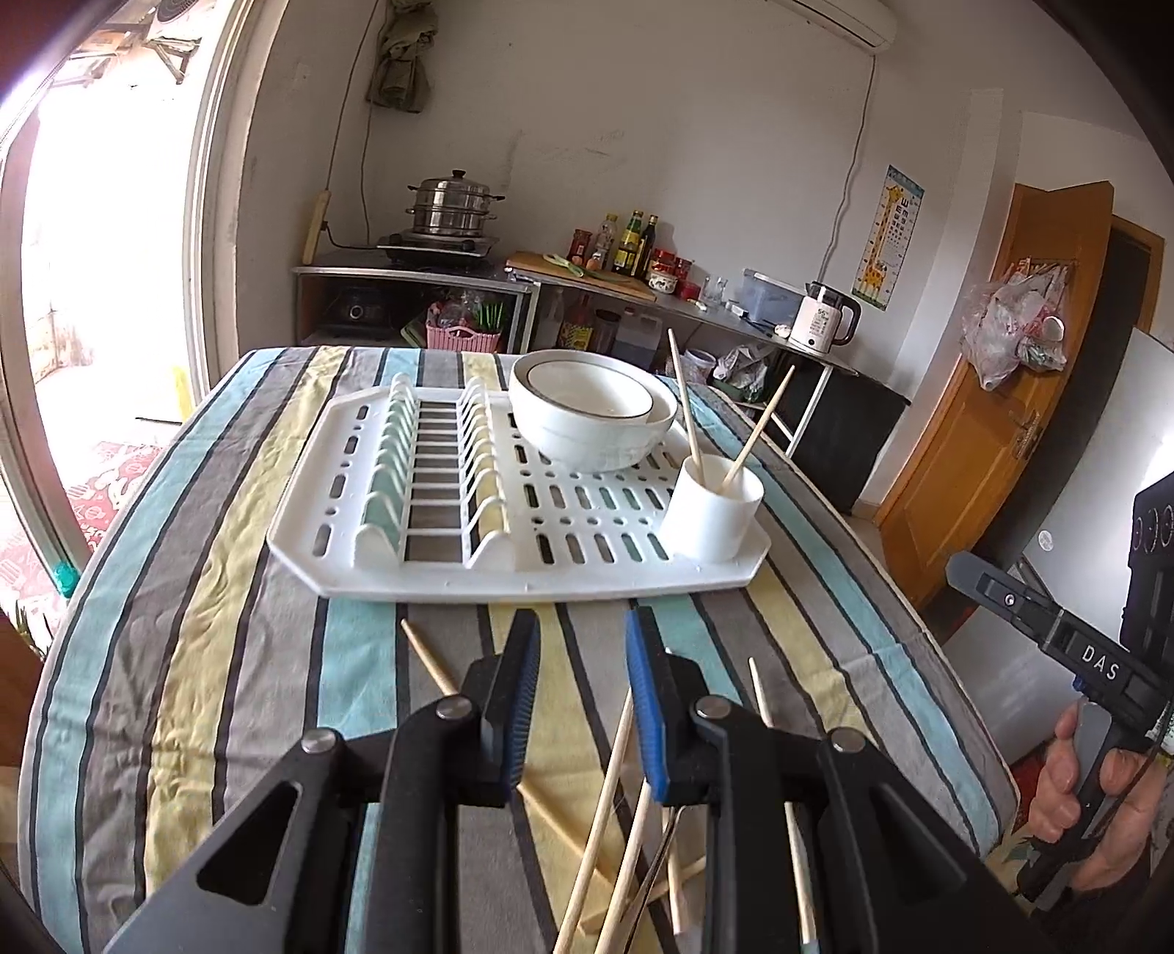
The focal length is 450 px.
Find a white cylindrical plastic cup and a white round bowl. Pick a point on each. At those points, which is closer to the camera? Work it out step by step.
White cylindrical plastic cup: at (706, 525), depth ≈ 32.6 cm
White round bowl: at (585, 442), depth ≈ 35.9 cm
Compare the depths: 32.6 < 35.9
Answer: white cylindrical plastic cup
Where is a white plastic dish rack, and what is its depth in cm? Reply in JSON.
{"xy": [417, 494], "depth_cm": 34.0}
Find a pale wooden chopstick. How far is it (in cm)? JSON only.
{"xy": [739, 461], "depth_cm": 35.5}
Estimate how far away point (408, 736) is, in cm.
6.7
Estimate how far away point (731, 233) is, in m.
1.434
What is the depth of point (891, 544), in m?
1.784
